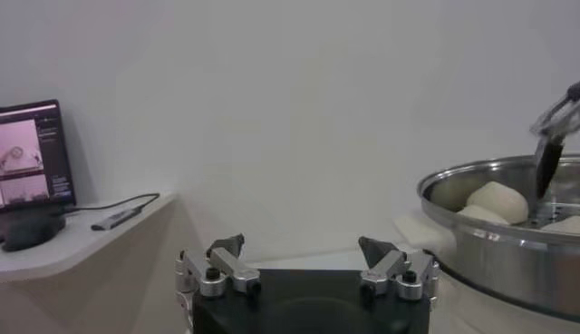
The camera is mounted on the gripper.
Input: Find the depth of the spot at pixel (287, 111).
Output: The depth is 0.663 meters.
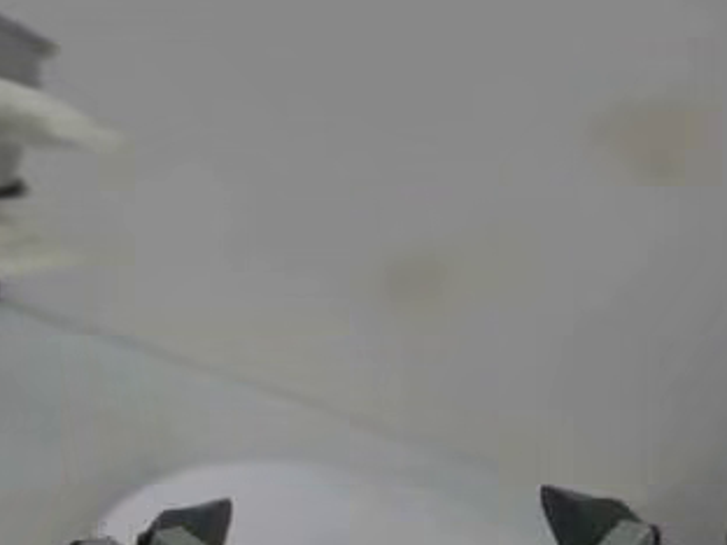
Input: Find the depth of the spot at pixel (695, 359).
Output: The depth is 0.698 meters.
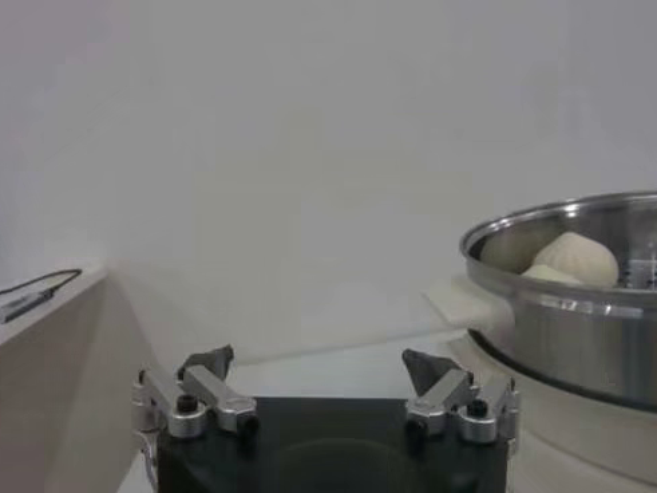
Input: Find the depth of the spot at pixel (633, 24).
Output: The depth is 0.633 meters.
